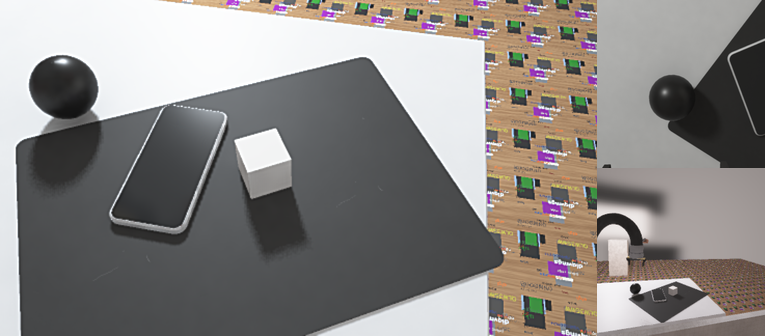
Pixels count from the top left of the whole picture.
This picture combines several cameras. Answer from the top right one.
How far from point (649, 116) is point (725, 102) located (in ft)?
0.421

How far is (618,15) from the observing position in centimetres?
29.5

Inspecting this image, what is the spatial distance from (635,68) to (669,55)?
5.7 cm

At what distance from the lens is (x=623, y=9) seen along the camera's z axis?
0.959 feet

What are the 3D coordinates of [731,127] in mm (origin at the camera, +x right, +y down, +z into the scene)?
(86, 74, 335)

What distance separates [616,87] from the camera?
0.325 m

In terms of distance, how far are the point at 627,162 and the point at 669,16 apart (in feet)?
0.859

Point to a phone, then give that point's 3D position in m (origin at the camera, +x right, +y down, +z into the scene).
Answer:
[763,86], at (0.129, 0.004, 0.305)

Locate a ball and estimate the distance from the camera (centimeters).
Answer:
(672, 97), 25.5 centimeters

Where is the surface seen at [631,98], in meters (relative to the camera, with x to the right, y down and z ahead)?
(-0.080, 0.023, 0.329)

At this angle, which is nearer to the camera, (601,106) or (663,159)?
(601,106)

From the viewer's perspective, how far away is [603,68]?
317mm

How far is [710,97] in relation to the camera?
32.2cm

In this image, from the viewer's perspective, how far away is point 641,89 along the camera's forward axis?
0.324 metres

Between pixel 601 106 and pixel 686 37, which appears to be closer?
pixel 686 37

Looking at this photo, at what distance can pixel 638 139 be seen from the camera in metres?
0.349

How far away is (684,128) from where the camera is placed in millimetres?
339

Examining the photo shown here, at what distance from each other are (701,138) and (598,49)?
220 millimetres
